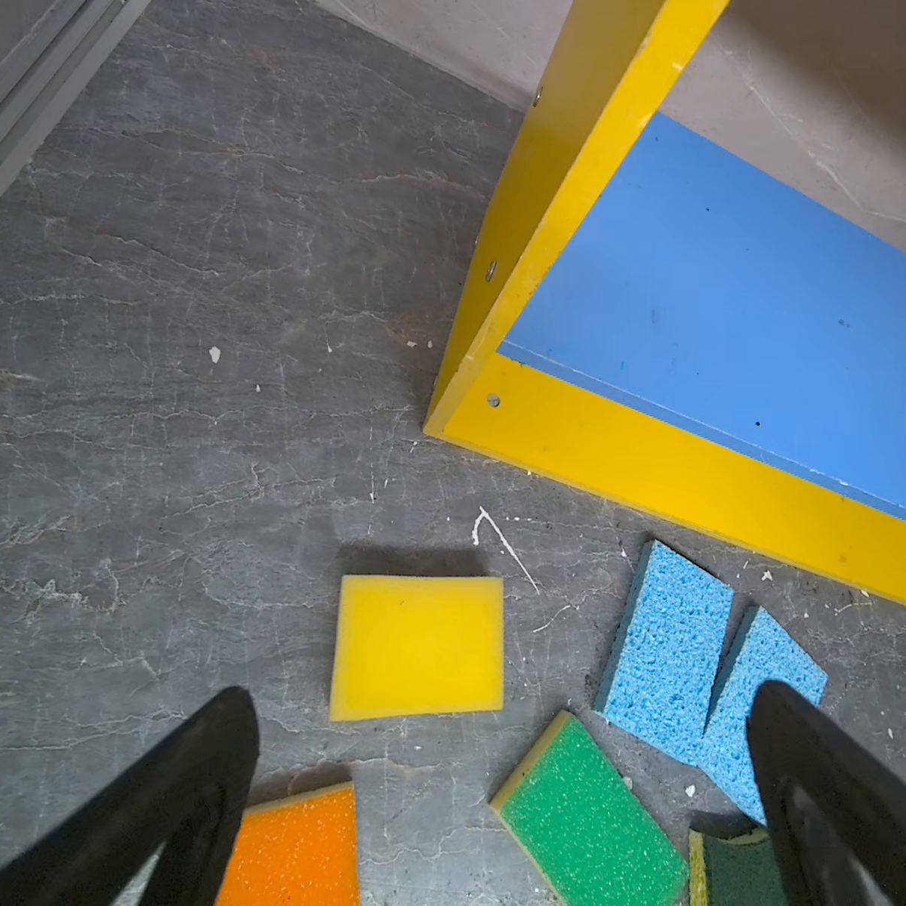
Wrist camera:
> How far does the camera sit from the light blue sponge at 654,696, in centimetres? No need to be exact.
35
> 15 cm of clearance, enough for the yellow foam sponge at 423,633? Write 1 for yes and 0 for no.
1
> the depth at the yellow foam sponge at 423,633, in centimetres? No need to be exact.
30
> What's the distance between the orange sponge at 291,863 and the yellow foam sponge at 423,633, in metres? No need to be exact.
0.12
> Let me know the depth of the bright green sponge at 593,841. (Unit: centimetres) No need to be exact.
30
